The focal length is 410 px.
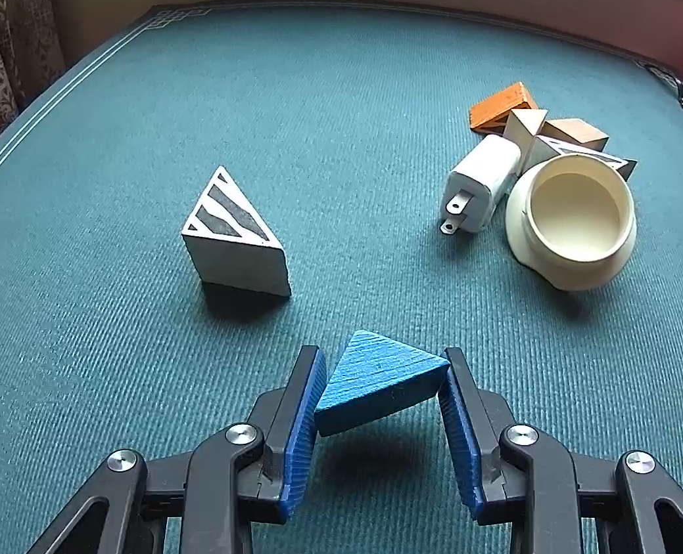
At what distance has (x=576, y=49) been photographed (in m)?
0.358

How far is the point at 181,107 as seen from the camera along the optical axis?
250mm

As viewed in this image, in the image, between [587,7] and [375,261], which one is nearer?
[375,261]

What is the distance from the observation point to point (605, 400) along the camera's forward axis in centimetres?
12.6

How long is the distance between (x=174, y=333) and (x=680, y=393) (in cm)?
21.1

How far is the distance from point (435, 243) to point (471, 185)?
0.031m

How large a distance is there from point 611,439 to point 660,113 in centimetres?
34.2

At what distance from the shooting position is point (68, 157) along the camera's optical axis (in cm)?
22.0

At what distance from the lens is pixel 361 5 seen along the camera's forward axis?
0.392 metres

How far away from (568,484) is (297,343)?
0.342 ft

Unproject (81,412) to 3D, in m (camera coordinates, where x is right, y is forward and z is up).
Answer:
(-0.099, 0.124, -0.052)

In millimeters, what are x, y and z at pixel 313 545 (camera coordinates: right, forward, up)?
(-10, 103, -81)

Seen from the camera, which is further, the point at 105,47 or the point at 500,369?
the point at 105,47

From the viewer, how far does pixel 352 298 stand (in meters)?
0.157

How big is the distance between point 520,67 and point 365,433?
1.102 ft

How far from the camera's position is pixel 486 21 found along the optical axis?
0.383 meters

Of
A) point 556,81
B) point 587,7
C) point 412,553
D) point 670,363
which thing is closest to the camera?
point 412,553

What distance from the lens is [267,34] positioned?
1.090 ft

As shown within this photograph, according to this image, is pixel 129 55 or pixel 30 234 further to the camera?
pixel 129 55

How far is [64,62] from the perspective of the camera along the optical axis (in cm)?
47.9

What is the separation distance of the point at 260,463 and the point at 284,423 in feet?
0.037

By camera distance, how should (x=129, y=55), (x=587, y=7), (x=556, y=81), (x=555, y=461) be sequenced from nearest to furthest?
1. (x=555, y=461)
2. (x=556, y=81)
3. (x=129, y=55)
4. (x=587, y=7)

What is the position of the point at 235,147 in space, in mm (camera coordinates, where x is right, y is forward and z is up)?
(-61, 217, 73)
